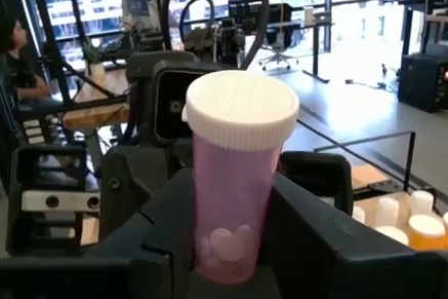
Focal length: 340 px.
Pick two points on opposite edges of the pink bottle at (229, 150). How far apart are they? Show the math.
True span ≈ 6.0 cm
Endpoints: (199, 273), (249, 73)
Span in pixels = √((249 − 199)² + (273 − 73)²) = 206 px
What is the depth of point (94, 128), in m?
1.596
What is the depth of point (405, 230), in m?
0.585
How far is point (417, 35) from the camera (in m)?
3.841
